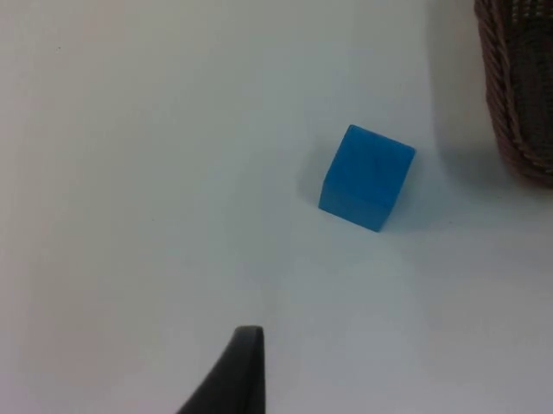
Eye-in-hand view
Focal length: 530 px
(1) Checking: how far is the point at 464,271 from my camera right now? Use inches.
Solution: 15.1
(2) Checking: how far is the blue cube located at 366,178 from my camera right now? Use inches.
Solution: 13.9
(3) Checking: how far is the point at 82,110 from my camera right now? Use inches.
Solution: 16.7
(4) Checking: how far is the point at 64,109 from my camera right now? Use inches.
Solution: 16.7
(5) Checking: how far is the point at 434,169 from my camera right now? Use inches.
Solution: 16.2
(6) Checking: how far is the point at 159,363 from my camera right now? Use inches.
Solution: 14.2
